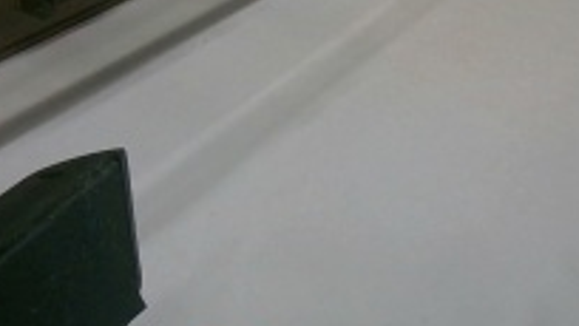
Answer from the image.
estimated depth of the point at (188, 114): 23 cm.
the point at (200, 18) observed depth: 28 cm.
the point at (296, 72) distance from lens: 24 cm.
